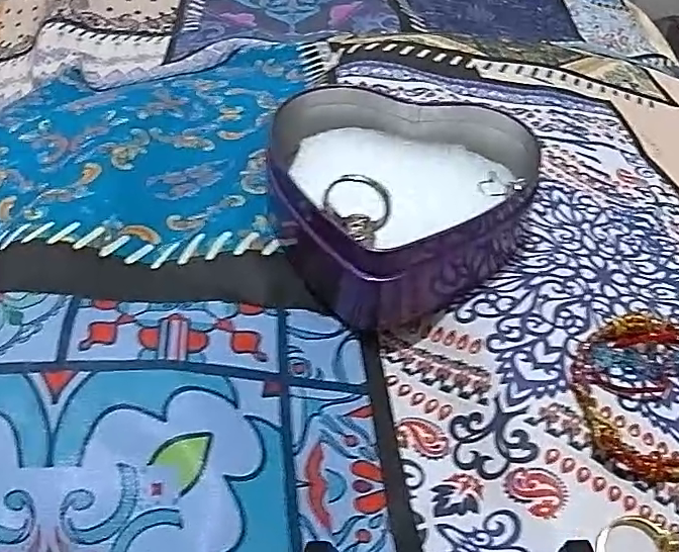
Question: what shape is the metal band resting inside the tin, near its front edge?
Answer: round, like a ring

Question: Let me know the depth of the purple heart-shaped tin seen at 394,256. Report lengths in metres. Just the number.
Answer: 0.180

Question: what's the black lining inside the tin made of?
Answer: the lining is white, not black; can't tell the material

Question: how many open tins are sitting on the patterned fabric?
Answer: just one

